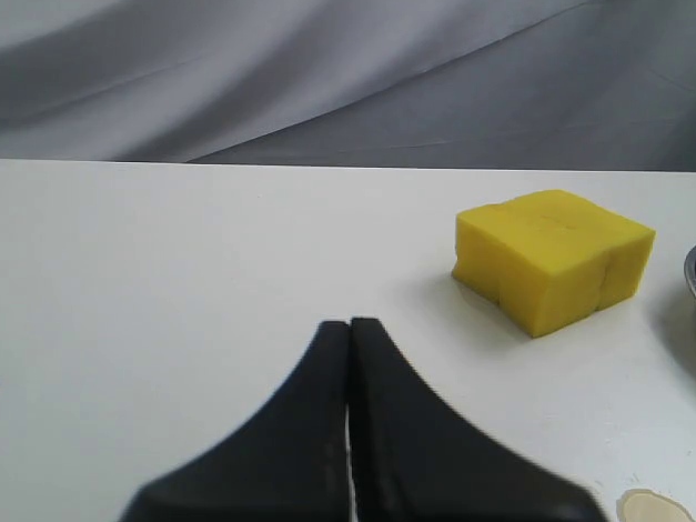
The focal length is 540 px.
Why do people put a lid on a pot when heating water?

A lid keeps the heat in, so the water boils sooner.

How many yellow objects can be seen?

Just one

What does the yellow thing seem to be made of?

Soft foam

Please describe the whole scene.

A yellow sponge-like block sits on a white table, towards the right, with grey fabric hanging behind. Part of a round, dark-edged object shows at the right edge, and part of a pale beige round thing shows at the bottom right. The black tips of a gripper reach in from the bottom.

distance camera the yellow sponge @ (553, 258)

Close to 394 millimetres.

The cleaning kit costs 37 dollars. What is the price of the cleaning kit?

The cleaning kit costs 37 dollars.

